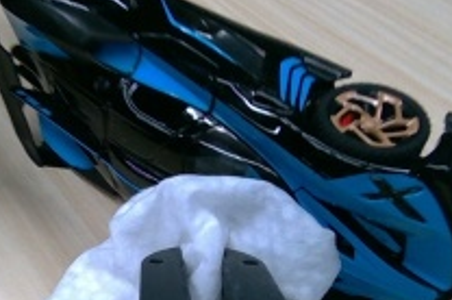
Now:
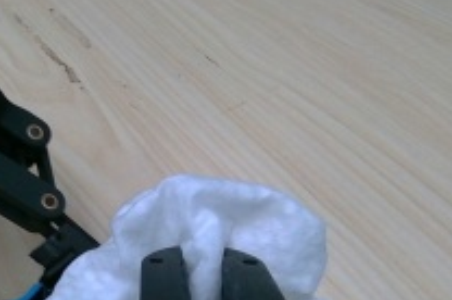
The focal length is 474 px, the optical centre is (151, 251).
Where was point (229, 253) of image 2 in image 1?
moved
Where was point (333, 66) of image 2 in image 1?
out of view
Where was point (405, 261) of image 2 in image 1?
[417, 19]
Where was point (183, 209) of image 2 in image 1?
moved
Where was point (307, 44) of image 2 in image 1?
out of view
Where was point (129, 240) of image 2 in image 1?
moved
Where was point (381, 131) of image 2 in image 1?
out of view
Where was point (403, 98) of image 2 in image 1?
out of view
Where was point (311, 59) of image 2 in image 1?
out of view
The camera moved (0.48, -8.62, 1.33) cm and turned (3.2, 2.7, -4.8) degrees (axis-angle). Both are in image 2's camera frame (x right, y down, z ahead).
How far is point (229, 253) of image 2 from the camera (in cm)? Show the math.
Match in image 1: it moved, so can't triangulate
Depth by eye ~ 9.8 cm
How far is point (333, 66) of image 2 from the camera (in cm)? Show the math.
Match in image 1: out of view, so can't triangulate
Depth by eye ~ 29.0 cm
